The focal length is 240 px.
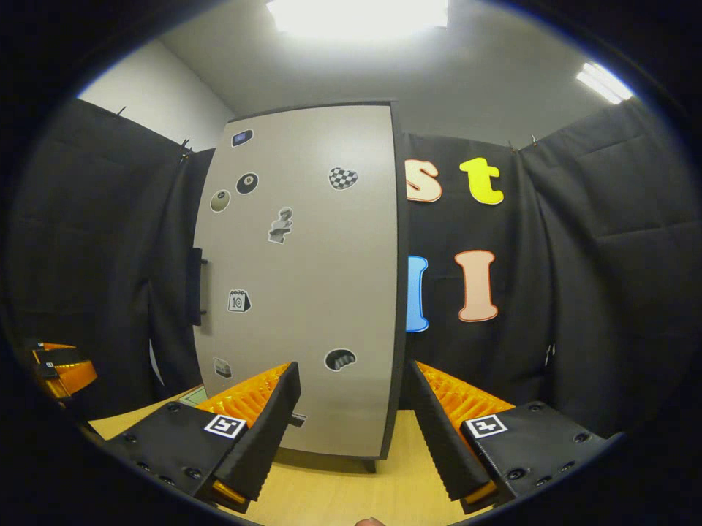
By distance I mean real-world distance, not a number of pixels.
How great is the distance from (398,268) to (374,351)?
13.6cm

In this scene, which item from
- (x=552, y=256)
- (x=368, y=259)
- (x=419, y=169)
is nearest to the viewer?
(x=368, y=259)

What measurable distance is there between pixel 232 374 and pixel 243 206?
0.331 meters

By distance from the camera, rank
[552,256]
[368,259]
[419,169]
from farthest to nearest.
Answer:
1. [419,169]
2. [552,256]
3. [368,259]

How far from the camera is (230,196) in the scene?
1.151ft

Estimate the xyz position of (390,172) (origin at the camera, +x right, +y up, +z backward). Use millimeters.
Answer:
(61, 160, -329)

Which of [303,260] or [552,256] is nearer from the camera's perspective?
[303,260]

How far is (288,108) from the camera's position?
358mm

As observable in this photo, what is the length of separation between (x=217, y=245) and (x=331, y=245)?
19.9 cm

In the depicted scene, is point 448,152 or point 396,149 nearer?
point 396,149

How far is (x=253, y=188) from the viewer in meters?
0.348

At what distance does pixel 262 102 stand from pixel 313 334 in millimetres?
2499

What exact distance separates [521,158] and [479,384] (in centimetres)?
121.7

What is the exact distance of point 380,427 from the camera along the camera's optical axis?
28.6 cm

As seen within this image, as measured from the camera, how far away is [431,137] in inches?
39.28

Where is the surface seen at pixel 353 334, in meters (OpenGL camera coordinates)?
(0.003, -0.114, -0.310)

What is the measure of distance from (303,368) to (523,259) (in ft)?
2.905

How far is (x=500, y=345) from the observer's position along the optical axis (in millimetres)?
712

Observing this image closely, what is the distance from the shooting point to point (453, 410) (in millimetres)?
79

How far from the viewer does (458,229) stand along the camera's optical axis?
847 millimetres

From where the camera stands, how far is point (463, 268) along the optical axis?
2.682 ft

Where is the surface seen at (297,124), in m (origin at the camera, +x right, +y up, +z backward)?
(-0.101, 0.295, -0.356)
